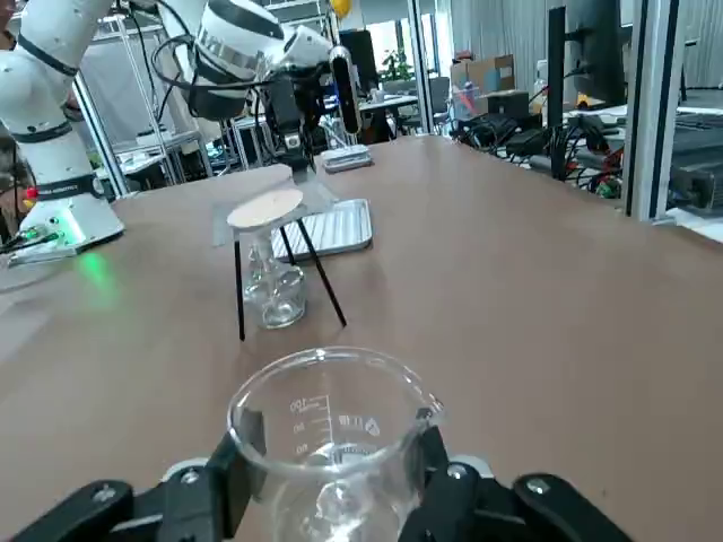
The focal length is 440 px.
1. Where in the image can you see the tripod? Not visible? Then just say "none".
(267, 209)
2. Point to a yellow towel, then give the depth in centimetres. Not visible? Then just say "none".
none
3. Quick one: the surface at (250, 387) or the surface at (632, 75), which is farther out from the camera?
surface at (632, 75)
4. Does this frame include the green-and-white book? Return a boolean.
False
